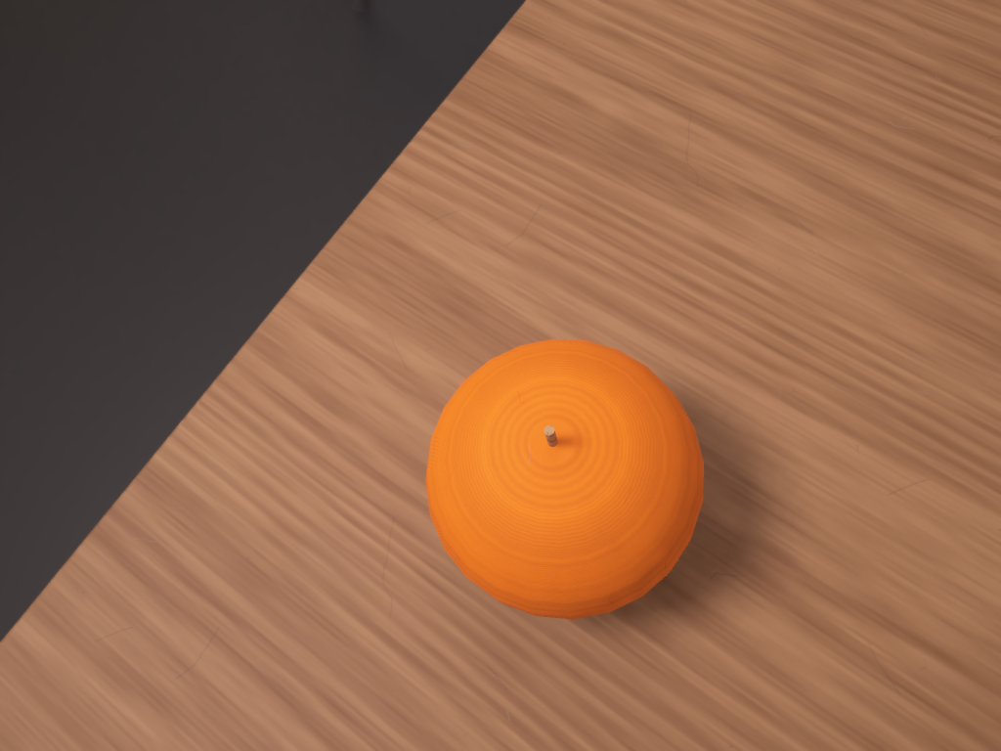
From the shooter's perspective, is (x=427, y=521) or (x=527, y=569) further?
(x=427, y=521)

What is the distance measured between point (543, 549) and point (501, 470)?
0.070ft

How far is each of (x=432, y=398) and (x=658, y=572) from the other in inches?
4.19

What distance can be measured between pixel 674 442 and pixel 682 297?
3.57 inches

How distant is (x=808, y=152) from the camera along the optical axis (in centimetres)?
31.0

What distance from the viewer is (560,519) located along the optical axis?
0.685 feet

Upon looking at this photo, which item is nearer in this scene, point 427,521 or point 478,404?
point 478,404

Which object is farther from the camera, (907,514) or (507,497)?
(907,514)

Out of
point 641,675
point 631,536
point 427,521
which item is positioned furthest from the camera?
point 427,521

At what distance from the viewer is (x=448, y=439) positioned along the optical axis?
227 millimetres

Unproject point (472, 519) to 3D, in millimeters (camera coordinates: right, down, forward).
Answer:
(-7, 36, 218)

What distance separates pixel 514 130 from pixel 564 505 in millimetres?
175

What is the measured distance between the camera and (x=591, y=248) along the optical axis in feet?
1.013

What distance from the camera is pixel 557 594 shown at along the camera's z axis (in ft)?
0.714

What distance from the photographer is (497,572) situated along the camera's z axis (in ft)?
0.719

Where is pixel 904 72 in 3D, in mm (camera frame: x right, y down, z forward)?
(147, -110, 316)

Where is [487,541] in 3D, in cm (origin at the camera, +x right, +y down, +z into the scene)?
(-0.3, 4.1, 21.6)

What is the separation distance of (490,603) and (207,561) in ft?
0.316

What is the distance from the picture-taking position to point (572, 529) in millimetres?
209

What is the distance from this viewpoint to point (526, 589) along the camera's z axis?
0.219 metres

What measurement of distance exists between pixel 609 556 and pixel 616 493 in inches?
0.63

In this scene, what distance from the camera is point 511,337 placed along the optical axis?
0.301 meters

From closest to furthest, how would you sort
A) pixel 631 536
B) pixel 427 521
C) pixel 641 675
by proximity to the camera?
pixel 631 536, pixel 641 675, pixel 427 521
